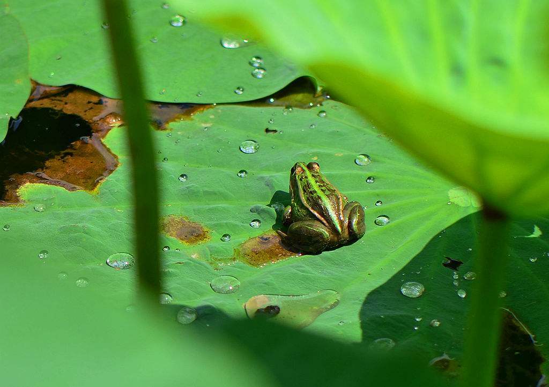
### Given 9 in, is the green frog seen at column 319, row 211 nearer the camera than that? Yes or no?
No

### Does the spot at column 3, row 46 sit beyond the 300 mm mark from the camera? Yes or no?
Yes

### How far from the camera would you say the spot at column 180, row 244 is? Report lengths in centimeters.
39.9 cm

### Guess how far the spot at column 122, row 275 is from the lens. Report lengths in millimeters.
378 mm

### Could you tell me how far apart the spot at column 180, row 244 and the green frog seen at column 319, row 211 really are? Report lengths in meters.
0.075 m

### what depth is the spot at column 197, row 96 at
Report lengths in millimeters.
473 mm

